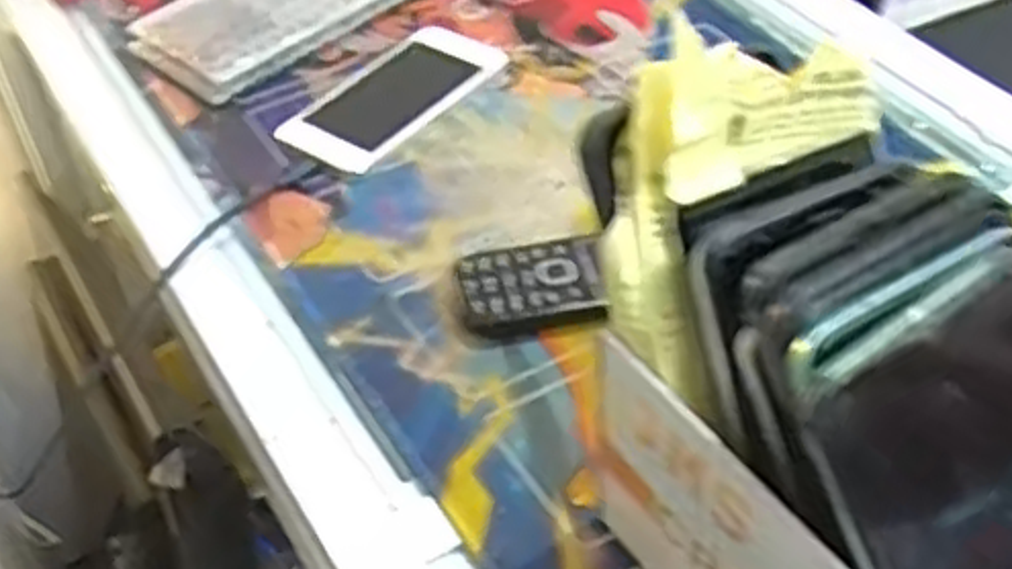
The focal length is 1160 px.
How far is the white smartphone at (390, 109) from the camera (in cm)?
60.1
